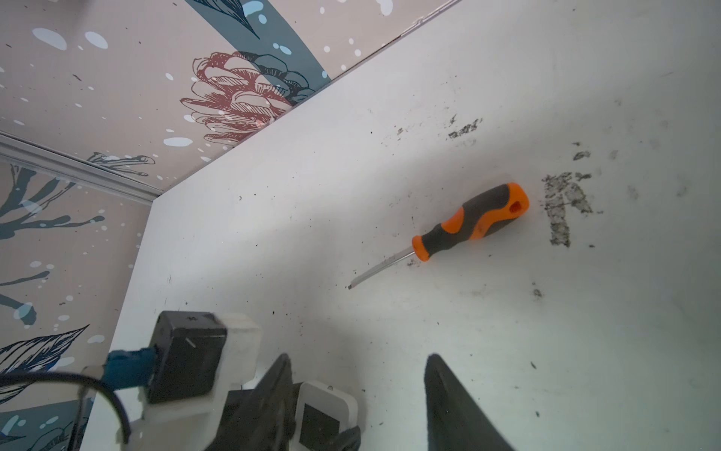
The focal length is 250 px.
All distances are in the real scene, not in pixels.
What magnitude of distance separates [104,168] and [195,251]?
412 millimetres

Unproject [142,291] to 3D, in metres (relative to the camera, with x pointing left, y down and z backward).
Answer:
(0.461, 0.139, -0.536)

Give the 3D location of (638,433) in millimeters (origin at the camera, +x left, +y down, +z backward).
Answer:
(-132, 94, -120)

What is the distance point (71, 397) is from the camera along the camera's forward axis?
0.541m

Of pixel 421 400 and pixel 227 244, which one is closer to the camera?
pixel 421 400

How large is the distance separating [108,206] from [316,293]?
0.714m

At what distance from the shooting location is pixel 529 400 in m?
0.145

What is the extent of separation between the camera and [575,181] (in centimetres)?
16.1

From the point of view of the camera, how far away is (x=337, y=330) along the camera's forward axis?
0.760 feet

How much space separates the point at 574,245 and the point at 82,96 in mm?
698

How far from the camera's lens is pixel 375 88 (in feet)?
0.961

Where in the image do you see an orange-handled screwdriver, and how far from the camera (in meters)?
(468, 223), 0.169 meters

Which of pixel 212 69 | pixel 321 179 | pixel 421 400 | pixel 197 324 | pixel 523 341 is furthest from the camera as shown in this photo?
pixel 212 69

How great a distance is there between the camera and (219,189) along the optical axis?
0.455 meters

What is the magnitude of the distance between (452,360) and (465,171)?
13.2 cm

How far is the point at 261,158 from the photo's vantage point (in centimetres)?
39.9

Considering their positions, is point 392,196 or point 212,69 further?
point 212,69

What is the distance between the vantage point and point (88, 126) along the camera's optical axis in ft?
1.624
